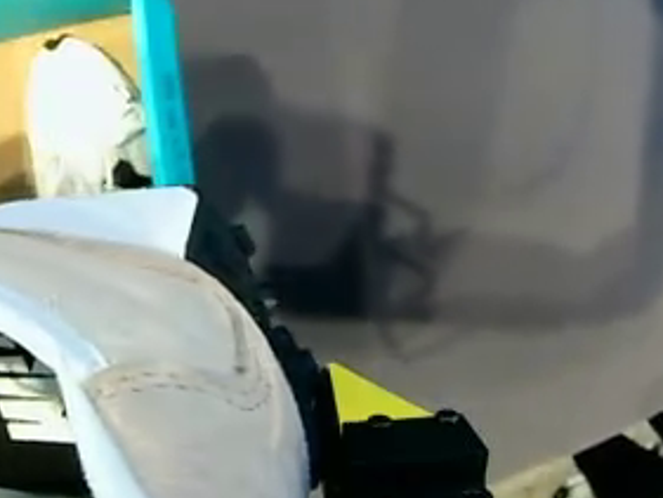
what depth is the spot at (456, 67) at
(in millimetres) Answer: 452 mm
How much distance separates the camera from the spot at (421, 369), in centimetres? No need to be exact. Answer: 52 cm
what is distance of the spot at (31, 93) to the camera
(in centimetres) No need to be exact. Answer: 33 cm
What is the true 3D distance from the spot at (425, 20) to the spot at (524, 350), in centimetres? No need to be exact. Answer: 38 cm
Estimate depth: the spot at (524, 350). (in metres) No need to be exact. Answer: 0.54 m
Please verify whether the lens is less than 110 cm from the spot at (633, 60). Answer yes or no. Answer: Yes
